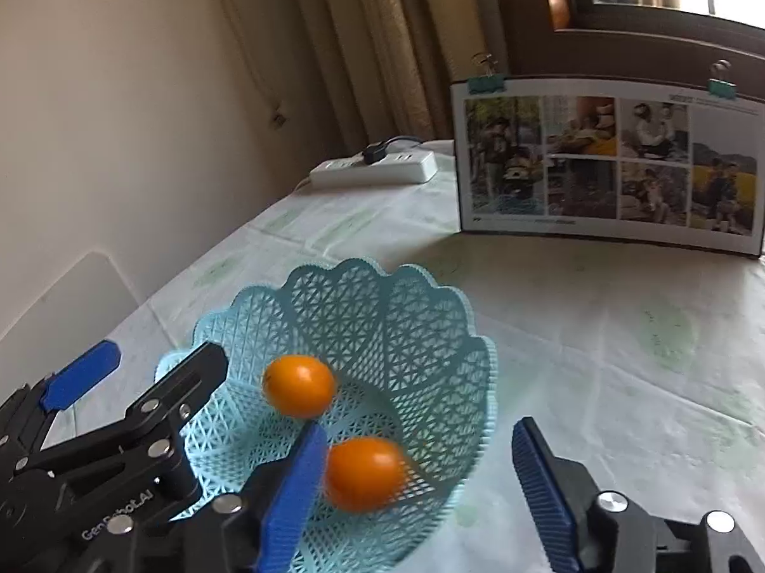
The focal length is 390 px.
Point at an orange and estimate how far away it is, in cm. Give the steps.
Location: (297, 384)
Opposite edges: (294, 416), (303, 355)
Apparent span = sqrt((303 - 294)**2 + (416 - 355)**2) = 62 px
True span ~ 3.6 cm
Depth = focal length * true span / apparent span = 390 * 3.6 / 62 = 22.6 cm
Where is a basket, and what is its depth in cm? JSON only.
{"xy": [407, 355], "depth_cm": 24.0}
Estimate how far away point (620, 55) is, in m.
0.506
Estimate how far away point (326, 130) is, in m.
0.834
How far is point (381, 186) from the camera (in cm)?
48.9
